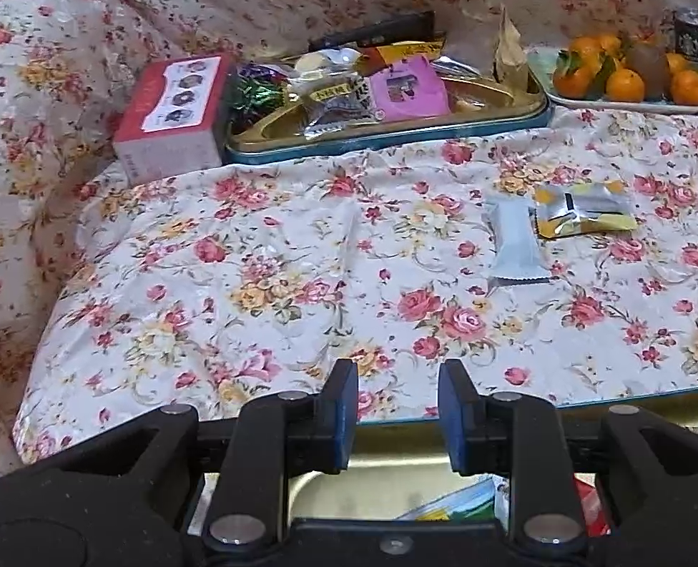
What distance is the flowered sofa seat at [249, 297] from the camera at, in centimeters?
Answer: 37.7 cm
What depth would a depth sensor at the camera report for the red box, in centimeters?
Answer: 45.4 cm
Where in the image can you see a silver wrapped bar?
Answer: [514, 247]
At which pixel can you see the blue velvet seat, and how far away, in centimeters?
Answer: blue velvet seat not found
